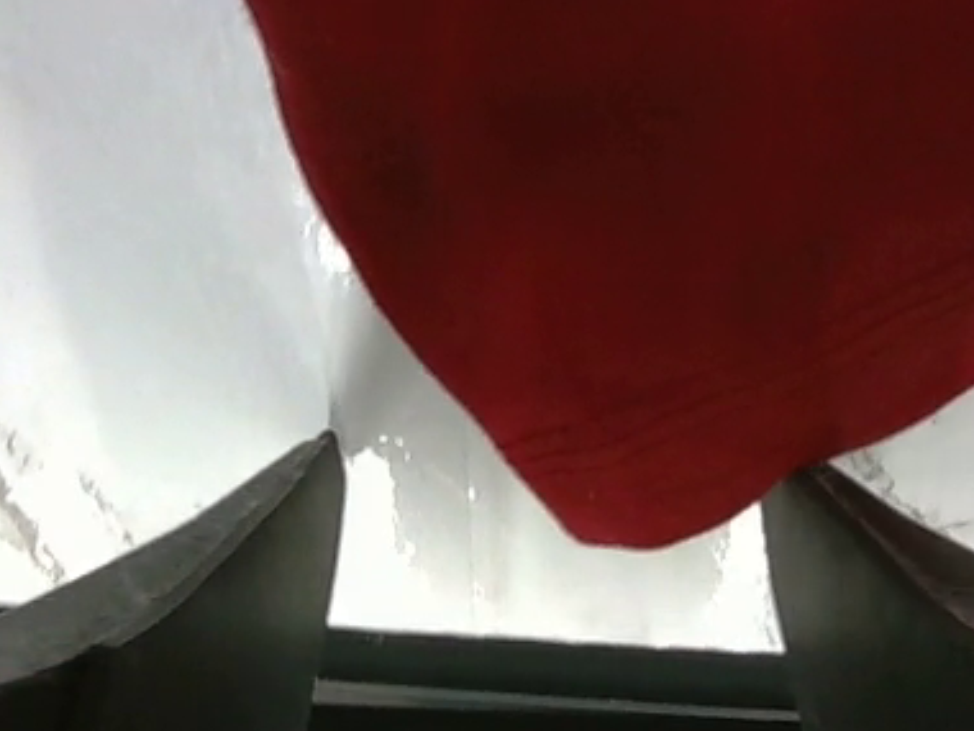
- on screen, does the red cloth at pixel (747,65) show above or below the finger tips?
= above
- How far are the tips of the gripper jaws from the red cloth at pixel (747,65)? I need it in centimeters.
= 6.5
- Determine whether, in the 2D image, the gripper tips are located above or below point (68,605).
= above
